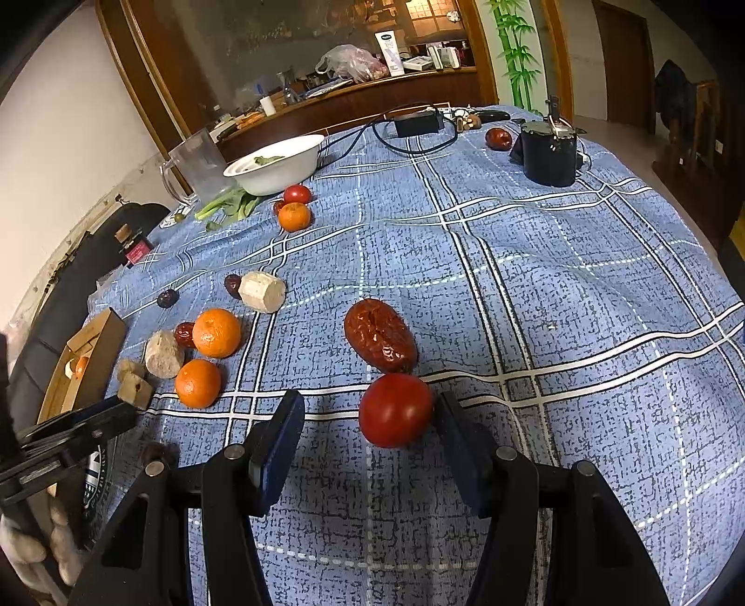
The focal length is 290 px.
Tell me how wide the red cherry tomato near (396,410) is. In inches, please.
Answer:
Approximately 1.2 inches
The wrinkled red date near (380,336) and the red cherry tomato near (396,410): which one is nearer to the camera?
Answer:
The red cherry tomato
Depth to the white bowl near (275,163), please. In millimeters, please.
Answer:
Approximately 301 millimeters
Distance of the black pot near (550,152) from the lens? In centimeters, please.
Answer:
Approximately 18.3 centimeters
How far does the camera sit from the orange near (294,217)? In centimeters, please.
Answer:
Approximately 25.6 centimeters
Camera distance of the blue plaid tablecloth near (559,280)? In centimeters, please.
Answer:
Approximately 13.3 centimeters
